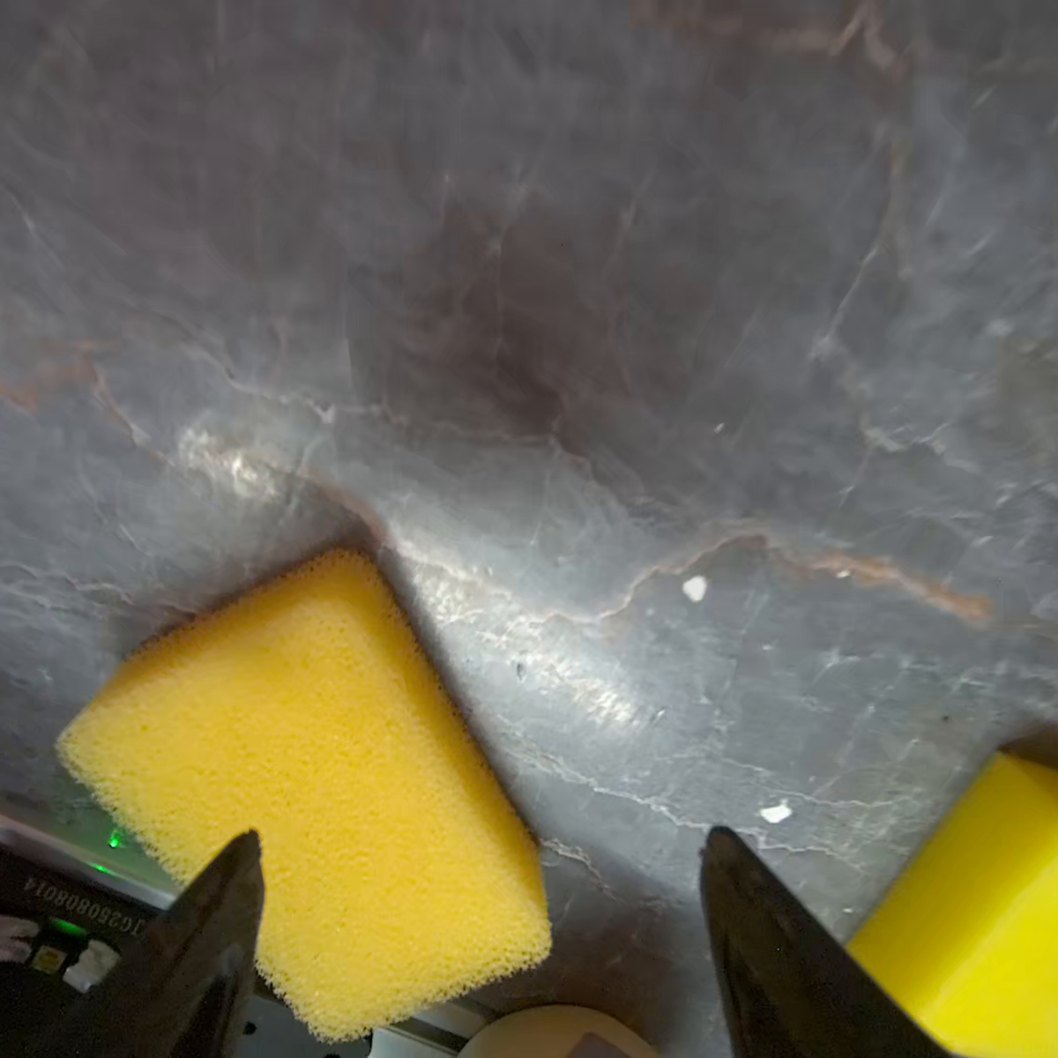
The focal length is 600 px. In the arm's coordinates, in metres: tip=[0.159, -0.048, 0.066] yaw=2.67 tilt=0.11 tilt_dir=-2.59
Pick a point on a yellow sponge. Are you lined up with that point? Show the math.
Yellow sponge: at (279, 721)
Going straight down, the gripper lands at: (462, 643)
Error right in the picture ≈ -0.040 m
Error up in the picture ≈ -0.001 m
Picture right, in the arm's axes = (cos(yaw), sin(yaw)) = (cos(2.67), sin(2.67)) = (-0.891, 0.454)
Picture up, in the arm's axes = (-sin(yaw), cos(yaw)) = (-0.454, -0.891)
Move = error right * picture right + error up * picture up = -0.040 * (-0.891, 0.454) + (-0.001) * (-0.454, -0.891) = (0.036, -0.017) m
New position = tip + move = (0.159, -0.048) + (0.036, -0.017) = (0.195, -0.065) m
Distance to move = sqrt(0.036^2 + (-0.017)^2) = 0.040 m
Lined up (within 0.02 m)? 0.040 >= 0.02, so no
